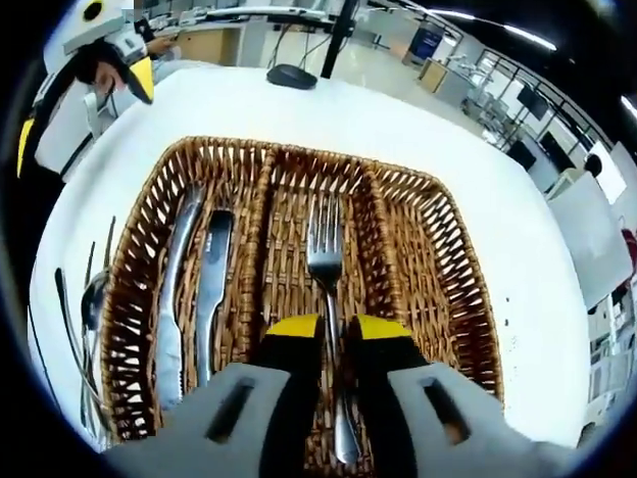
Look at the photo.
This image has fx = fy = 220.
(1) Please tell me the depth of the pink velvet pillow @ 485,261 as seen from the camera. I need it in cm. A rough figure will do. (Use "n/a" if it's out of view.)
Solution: n/a
